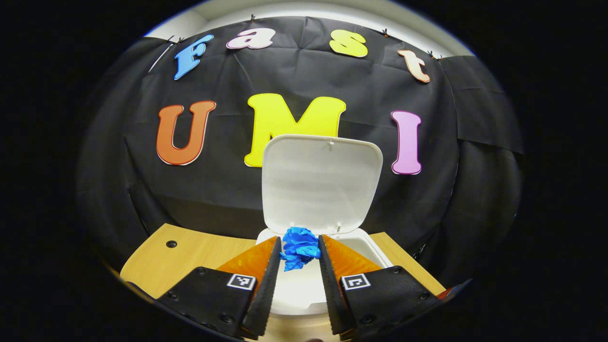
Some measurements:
Quick one: depth of the surface at (260,104) in cm? Answer in a sentence.
=> In this image, the depth of the surface at (260,104) is roughly 46.5 cm.
Give me the range from the camera to the white desktop bin @ (367,245). In cm, please. Answer in a sentence.
=> Looking through the camera, the white desktop bin @ (367,245) is about 22.9 cm away.
which of the surface at (256,118) and the surface at (380,217) does the camera see from farther away
Answer in a sentence.
=> Given the surface at (256,118) and the surface at (380,217), the farther one from the lens is the surface at (380,217).
